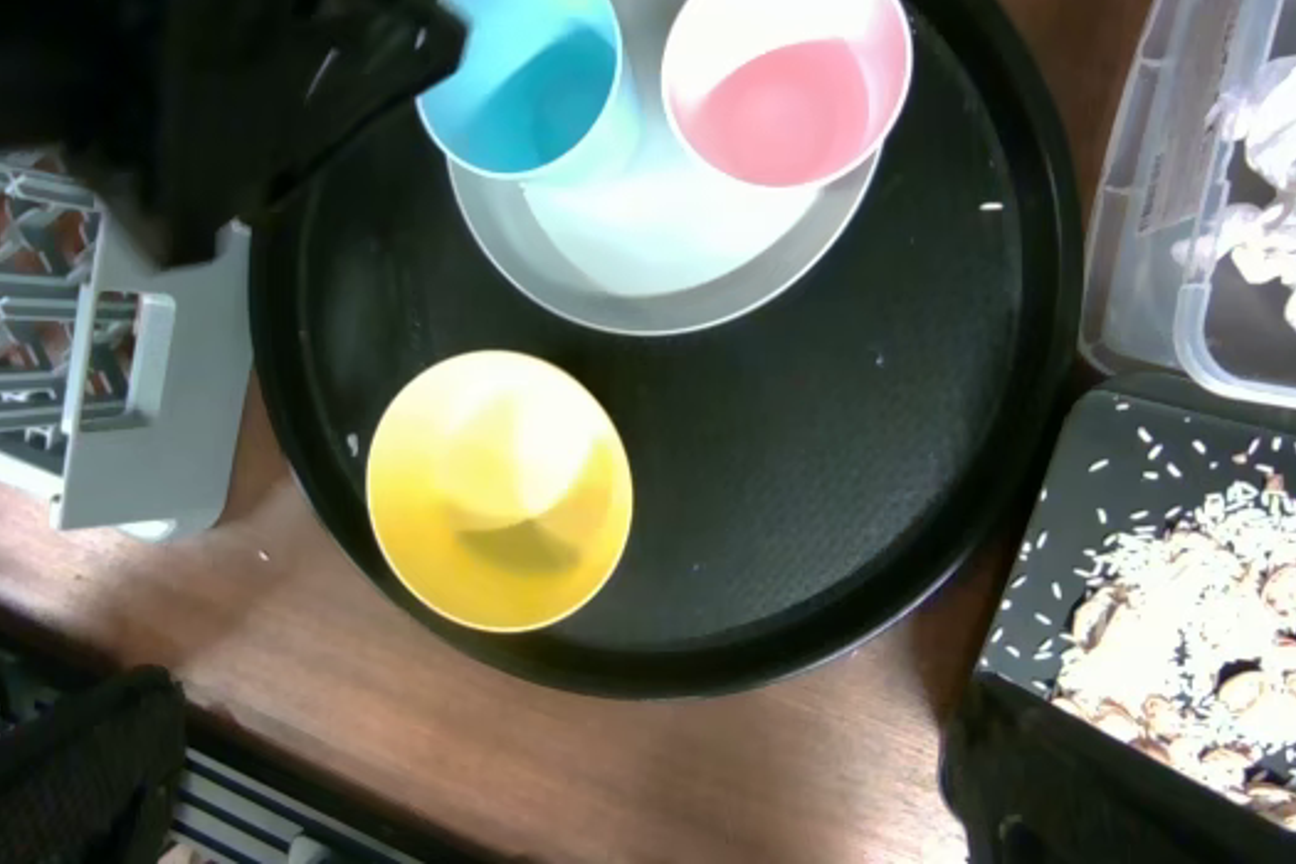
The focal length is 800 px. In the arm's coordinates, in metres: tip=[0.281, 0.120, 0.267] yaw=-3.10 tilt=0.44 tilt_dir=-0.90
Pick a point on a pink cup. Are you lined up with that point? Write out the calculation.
Pink cup: pixel (791, 45)
Spot straight below the gripper: (730, 450)
Gap right in the picture ≈ 0.023 m
Gap up in the picture ≈ 0.170 m
Picture right, in the arm's axes = (cos(yaw), sin(yaw)) = (cos(-3.10), sin(-3.10)) = (-0.999, -0.042)
Picture up, in the arm's axes = (-sin(yaw), cos(yaw)) = (0.042, -0.999)
Move = gap right * picture right + gap up * picture up = 0.023 * (-0.999, -0.042) + 0.170 * (0.042, -0.999) = (-0.016, -0.171) m
Target = tip + move = (0.281, 0.120) + (-0.016, -0.171) = (0.265, -0.051) m
Length of the move = sqrt((-0.016)^2 + (-0.171)^2) = 0.172 m
Lined up (within 0.02 m)? 0.172 >= 0.02, so no
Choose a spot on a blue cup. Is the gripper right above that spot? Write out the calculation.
Blue cup: pixel (531, 114)
Spot straight below the gripper: (730, 450)
Gap right in the picture ≈ -0.086 m
Gap up in the picture ≈ 0.147 m
Picture right, in the arm's axes = (cos(yaw), sin(yaw)) = (cos(-3.10), sin(-3.10)) = (-0.999, -0.042)
Picture up, in the arm's axes = (-sin(yaw), cos(yaw)) = (0.042, -0.999)
Move = gap right * picture right + gap up * picture up = -0.086 * (-0.999, -0.042) + 0.147 * (0.042, -0.999) = (0.092, -0.143) m
Target = tip + move = (0.281, 0.120) + (0.092, -0.143) = (0.373, -0.023) m
Length of the move = sqrt(0.092^2 + (-0.143)^2) = 0.170 m
Lined up (within 0.02 m)? 0.170 >= 0.02, so no
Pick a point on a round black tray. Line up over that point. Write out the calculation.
Round black tray: pixel (833, 420)
Spot straight below the gripper: (730, 450)
Gap right in the picture ≈ 0.044 m
Gap up in the picture ≈ 0.014 m
Picture right, in the arm's axes = (cos(yaw), sin(yaw)) = (cos(-3.10), sin(-3.10)) = (-0.999, -0.042)
Picture up, in the arm's axes = (-sin(yaw), cos(yaw)) = (0.042, -0.999)
Move = gap right * picture right + gap up * picture up = 0.044 * (-0.999, -0.042) + 0.014 * (0.042, -0.999) = (-0.043, -0.016) m
Target = tip + move = (0.281, 0.120) + (-0.043, -0.016) = (0.238, 0.104) m
Length of the move = sqrt((-0.043)^2 + (-0.016)^2) = 0.046 m
Lined up to begin with (within 0.02 m)? 0.046 >= 0.02, so no
